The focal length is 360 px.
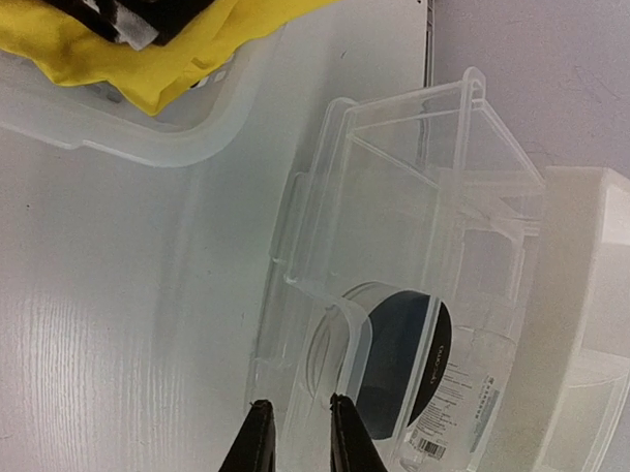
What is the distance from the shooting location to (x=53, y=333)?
18.0cm

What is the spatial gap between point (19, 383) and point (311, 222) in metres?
0.26

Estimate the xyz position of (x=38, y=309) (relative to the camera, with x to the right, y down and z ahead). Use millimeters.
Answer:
(-173, 47, 174)

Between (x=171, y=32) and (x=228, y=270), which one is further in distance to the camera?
(x=228, y=270)

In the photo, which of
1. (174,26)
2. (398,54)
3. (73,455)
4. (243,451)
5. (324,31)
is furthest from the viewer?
(398,54)

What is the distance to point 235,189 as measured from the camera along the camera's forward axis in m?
0.26

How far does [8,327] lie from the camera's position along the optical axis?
0.16 meters

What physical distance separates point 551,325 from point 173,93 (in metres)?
0.19

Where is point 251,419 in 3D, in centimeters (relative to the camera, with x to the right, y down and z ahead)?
(-1.6, 4.6, 8.1)

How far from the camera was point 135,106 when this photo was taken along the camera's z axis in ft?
0.44

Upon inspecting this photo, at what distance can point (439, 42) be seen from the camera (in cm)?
43.8

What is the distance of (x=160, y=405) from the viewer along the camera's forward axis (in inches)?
9.08

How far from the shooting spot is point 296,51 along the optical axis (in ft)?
0.93

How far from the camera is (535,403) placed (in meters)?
0.13

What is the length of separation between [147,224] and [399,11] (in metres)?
0.38

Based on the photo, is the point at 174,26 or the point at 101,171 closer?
the point at 174,26

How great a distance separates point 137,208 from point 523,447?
0.26 m

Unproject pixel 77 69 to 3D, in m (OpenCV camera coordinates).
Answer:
(-0.094, -0.066, 0.108)

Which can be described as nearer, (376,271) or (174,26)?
(174,26)

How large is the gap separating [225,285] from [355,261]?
117 mm

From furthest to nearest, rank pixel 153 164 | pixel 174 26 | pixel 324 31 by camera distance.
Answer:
1. pixel 324 31
2. pixel 153 164
3. pixel 174 26

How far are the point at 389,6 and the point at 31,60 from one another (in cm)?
38.9

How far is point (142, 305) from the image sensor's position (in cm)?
22.0
